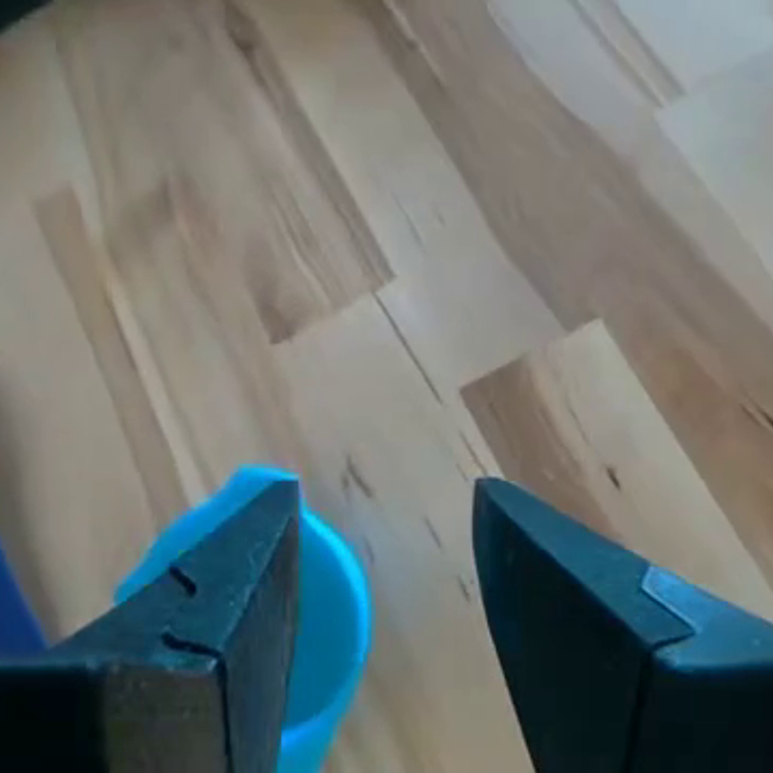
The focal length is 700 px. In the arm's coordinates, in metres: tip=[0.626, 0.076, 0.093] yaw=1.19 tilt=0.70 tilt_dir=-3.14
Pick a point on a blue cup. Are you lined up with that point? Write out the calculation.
Blue cup: at (331, 582)
Going straight down, the gripper lands at: (465, 541)
Gap right in the image ≈ -0.027 m
Gap up in the image ≈ -0.011 m
Image right, in the arm's axes = (cos(yaw), sin(yaw)) = (cos(1.19), sin(1.19)) = (0.372, 0.928)
Image up, in the arm's axes = (-sin(yaw), cos(yaw)) = (-0.928, 0.372)
Move = gap right × image right + gap up × image up = -0.027 × (0.372, 0.928) + (-0.011) × (-0.928, 0.372) = (0.000, -0.029) m
New position = tip + move = (0.626, 0.076) + (0.000, -0.029) = (0.626, 0.047) m
Length of the move = √(0.000² + (-0.029)²) = 0.029 m
Lined up (within 0.02 m)? 0.029 ≥ 0.02, so no
